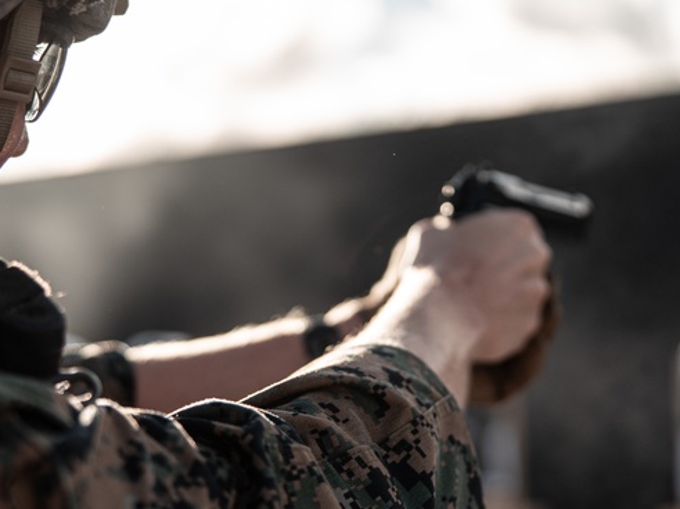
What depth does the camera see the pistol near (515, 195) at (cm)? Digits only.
148
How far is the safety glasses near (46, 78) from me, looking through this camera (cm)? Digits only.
117
